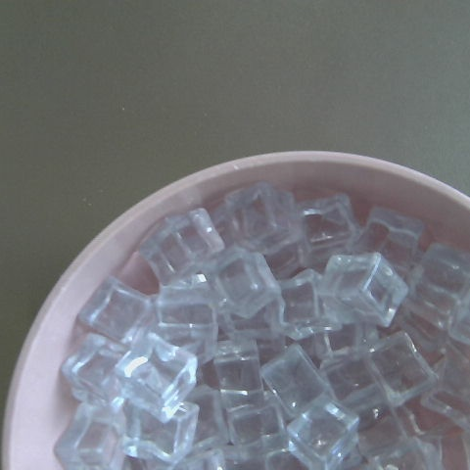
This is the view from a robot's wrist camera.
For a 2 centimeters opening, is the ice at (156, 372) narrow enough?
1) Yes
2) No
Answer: 2
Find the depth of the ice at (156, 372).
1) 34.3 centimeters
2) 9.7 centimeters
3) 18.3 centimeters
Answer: 3
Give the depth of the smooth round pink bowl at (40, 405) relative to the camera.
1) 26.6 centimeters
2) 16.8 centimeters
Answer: 2
